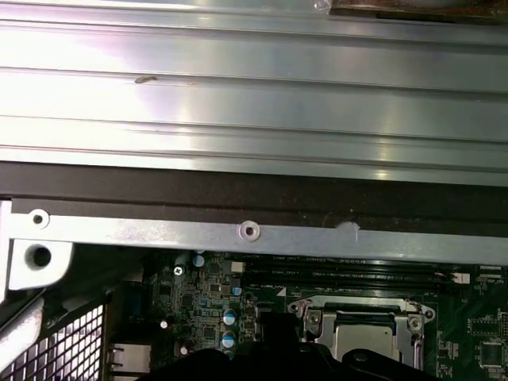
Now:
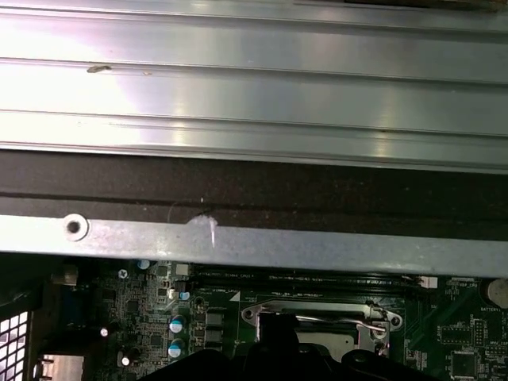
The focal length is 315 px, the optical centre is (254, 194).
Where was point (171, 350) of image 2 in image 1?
[224, 341]
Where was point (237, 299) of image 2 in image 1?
[283, 294]
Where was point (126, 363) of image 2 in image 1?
[184, 352]
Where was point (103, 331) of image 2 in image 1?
[163, 323]
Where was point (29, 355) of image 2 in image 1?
[104, 343]
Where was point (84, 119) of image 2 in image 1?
[133, 126]
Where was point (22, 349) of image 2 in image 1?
[99, 338]
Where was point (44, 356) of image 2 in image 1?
[115, 345]
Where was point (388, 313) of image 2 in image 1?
[422, 306]
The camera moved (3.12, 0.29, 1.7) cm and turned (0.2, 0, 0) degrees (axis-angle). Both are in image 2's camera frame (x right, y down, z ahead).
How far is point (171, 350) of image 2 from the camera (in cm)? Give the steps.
Same point in image 1: (224, 341)
Lens distortion: small
Without the rotation = (224, 341) rotated by (-0.2, 0, 0) degrees = (224, 342)
Disparity in x = 224 - 171 = 53 px
Pixels from centre = 224 - 254 = -30 px
Depth = (focal length · move right - pixels from centre · move ahead) / disparity = (315 · 3.12 - (-30) · 1.7) / 53 = (982.8 - (-51)) / 53 = 1033.8 / 53 = 19.5 cm
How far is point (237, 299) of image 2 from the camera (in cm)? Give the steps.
Same point in image 1: (283, 294)
Lens distortion: small
Without the rotation = (283, 294) rotated by (-0.2, 0, 0) degrees = (283, 295)
Disparity in x = 283 - 237 = 46 px
Pixels from centre = 283 - 254 = 29 px
Depth = (focal length · move right - pixels from centre · move ahead) / disparity = (315 · 3.12 - 29 · 1.7) / 46 = (982.8 - 49.3) / 46 = 933.5 / 46 = 20.3 cm
